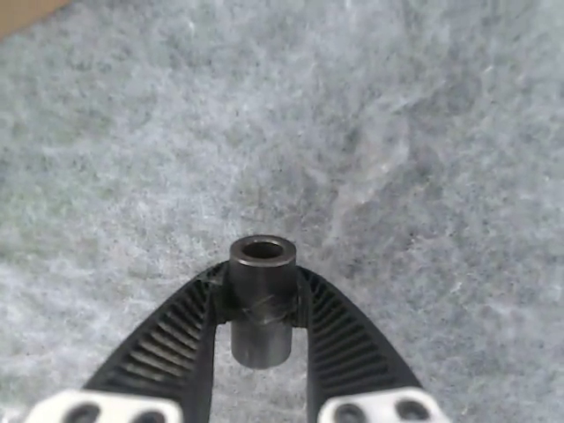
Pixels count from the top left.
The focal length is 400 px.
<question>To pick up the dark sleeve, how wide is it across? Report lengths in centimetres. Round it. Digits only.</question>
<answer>2</answer>
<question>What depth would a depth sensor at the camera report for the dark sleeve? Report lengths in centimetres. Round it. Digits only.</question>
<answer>11</answer>
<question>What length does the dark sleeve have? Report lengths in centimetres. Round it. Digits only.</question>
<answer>4</answer>
